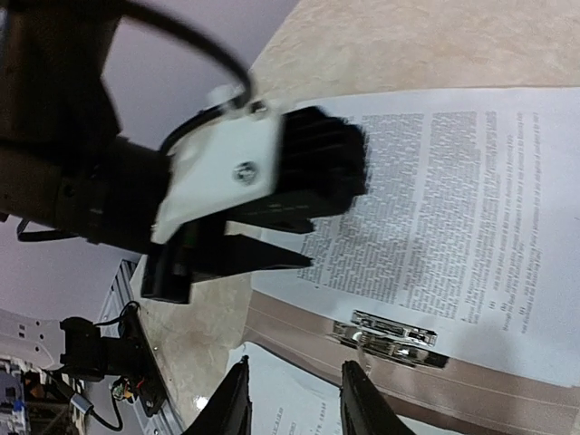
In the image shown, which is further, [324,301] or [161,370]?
[161,370]

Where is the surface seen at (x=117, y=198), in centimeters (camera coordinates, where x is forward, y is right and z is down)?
(12.8, -8.1, -0.8)

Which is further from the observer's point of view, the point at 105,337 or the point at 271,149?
the point at 105,337

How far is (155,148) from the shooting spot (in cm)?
48.8

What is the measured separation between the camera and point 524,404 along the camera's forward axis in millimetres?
135

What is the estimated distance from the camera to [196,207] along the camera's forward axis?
109 mm

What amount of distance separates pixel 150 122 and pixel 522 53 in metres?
0.514

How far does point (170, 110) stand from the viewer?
0.471 metres

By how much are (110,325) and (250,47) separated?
1.997 feet

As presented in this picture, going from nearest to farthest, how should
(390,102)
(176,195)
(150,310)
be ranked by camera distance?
1. (176,195)
2. (390,102)
3. (150,310)

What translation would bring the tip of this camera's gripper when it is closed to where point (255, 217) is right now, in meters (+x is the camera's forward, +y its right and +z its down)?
(0.021, -0.015, -0.052)

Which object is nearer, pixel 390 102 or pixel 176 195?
pixel 176 195

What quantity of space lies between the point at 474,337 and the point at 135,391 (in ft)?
1.578

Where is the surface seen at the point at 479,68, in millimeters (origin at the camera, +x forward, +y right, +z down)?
(221, 169, -133)

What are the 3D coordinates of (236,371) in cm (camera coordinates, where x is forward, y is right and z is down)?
(8.5, -1.7, 4.7)

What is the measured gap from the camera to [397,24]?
29.6 cm

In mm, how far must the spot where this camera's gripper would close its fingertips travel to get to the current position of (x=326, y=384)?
165

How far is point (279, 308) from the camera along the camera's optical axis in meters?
0.288

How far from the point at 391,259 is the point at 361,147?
150 mm

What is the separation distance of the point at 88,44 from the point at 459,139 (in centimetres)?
24.7

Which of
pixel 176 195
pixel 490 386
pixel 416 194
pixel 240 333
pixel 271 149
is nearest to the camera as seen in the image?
pixel 271 149

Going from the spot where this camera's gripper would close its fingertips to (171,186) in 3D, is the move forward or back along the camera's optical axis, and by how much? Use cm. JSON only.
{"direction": "forward", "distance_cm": 3.7}

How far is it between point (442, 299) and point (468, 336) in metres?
0.033

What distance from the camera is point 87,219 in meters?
0.125

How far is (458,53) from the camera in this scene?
238mm

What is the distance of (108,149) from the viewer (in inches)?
5.00

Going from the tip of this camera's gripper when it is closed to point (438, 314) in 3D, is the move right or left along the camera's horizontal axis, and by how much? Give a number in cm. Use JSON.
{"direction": "right", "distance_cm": 10.2}
